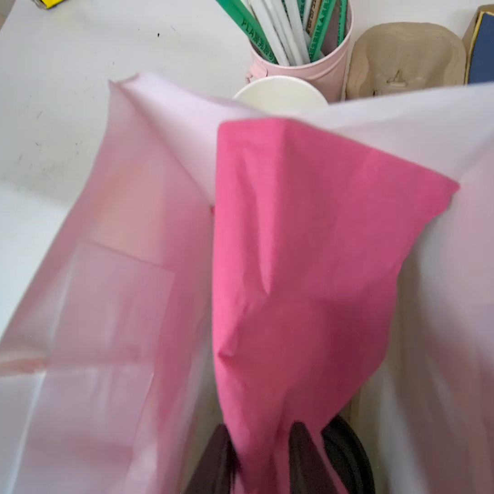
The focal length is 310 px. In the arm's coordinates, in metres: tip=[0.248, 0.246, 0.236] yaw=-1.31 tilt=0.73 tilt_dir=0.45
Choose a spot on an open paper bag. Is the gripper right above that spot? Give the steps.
Open paper bag: pixel (96, 292)
Spot straight below the gripper: (258, 442)
Error right in the picture ≈ -0.051 m
Error up in the picture ≈ 0.043 m
Picture right, in the arm's axes = (cos(yaw), sin(yaw)) = (cos(-1.31), sin(-1.31)) = (0.258, -0.966)
Picture up, in the arm's axes = (-sin(yaw), cos(yaw)) = (0.966, 0.258)
Move = error right * picture right + error up * picture up = -0.051 * (0.258, -0.966) + 0.043 * (0.966, 0.258) = (0.028, 0.060) m
Target = tip + move = (0.248, 0.246) + (0.028, 0.060) = (0.276, 0.306) m
Length of the move = sqrt(0.028^2 + 0.060^2) = 0.066 m
Lined up (within 0.02 m)? 0.066 >= 0.02, so no
